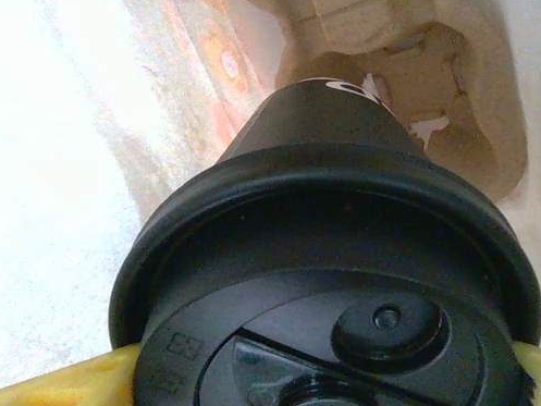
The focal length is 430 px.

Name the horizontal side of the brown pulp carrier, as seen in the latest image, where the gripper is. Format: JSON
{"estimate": "left"}
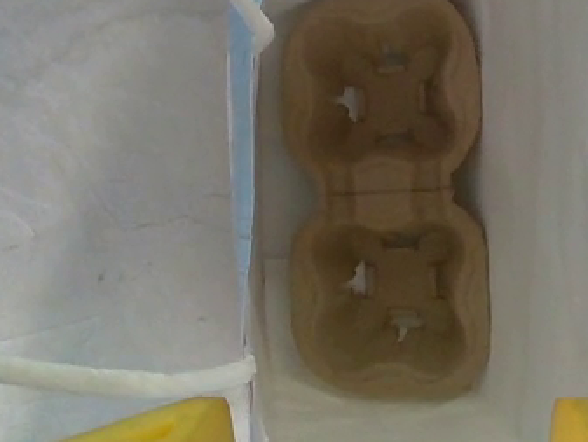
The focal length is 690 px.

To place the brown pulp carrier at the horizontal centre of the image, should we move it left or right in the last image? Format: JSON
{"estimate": "left"}
